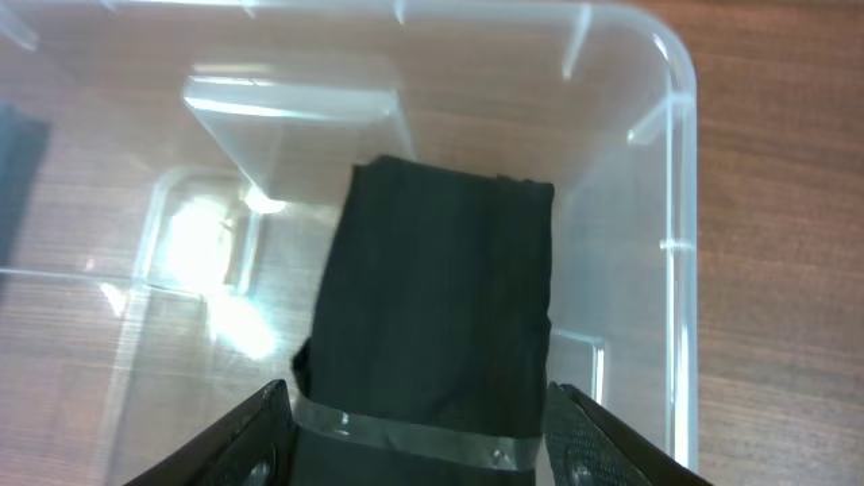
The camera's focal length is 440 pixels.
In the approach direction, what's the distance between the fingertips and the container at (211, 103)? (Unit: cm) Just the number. 11.6
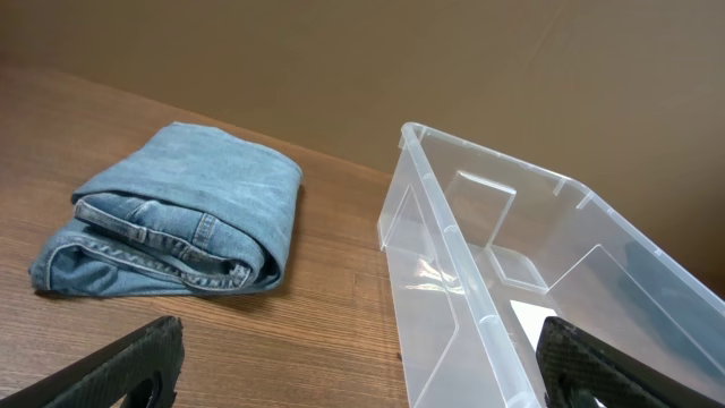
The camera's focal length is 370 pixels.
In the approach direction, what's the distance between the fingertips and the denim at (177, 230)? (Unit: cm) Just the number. 17.3
